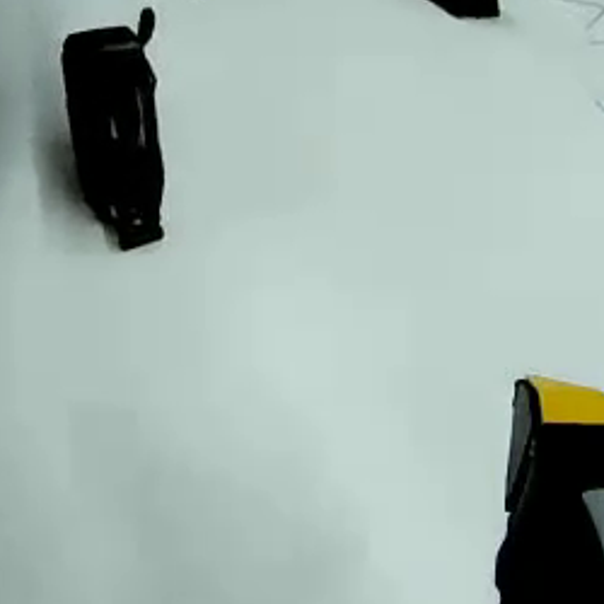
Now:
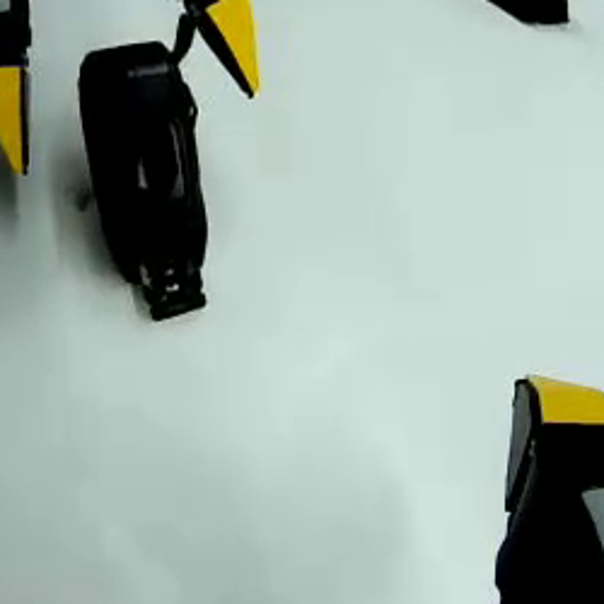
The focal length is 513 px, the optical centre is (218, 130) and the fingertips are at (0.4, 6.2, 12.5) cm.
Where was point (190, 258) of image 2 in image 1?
[151, 200]
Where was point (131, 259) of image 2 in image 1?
[101, 199]
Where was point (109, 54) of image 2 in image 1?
[86, 35]
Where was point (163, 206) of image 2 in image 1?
[129, 153]
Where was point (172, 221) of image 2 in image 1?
[136, 167]
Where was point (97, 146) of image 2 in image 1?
[76, 107]
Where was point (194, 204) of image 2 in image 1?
[154, 154]
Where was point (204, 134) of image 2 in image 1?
[164, 106]
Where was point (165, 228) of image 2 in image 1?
[130, 176]
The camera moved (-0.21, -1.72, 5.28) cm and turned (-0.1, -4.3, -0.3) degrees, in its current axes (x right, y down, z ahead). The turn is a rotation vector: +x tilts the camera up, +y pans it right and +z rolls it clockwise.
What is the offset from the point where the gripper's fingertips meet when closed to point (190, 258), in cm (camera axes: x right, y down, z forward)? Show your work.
Same point in image 1: (151, 200)
Lens distortion: small
Corrected for the turn = (151, 200) rotated by (0.1, 4.3, 0.3) degrees = (190, 198)
Shift in y = 198 - 258 = -60 px
Pixels from centre = 198 - 130 = 68 px
Depth = (focal length * move down - pixels from centre * move ahead) / shift = (513 * (-1.72) - 68 * 5.28) / (-60) = (-882.36 - 359.04) / (-60) = -1241.4 / (-60) = 20.7 cm
Right of the camera ≈ -1.2 cm
Down from the camera ≈ 5.3 cm
Offset = (right, down, depth) - fingertips = (-1.2, 5.3, 20.7) - (0.4, 6.2, 12.5) = (-1.6, -0.9, 8.2) cm
Would closing now pinch that exact spot? no
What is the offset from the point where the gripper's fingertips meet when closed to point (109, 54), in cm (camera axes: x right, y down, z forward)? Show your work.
Same point in image 1: (86, 35)
Lens distortion: too large to triangulate
Estimated depth ≈ 21.0 cm
Right of the camera ≈ -4.6 cm
Down from the camera ≈ -3.2 cm
Offset = (right, down, depth) - fingertips = (-4.6, -3.2, 21.0) - (0.4, 6.2, 12.5) = (-5.0, -9.4, 8.5) cm
Would closing now pinch that exact spot? no
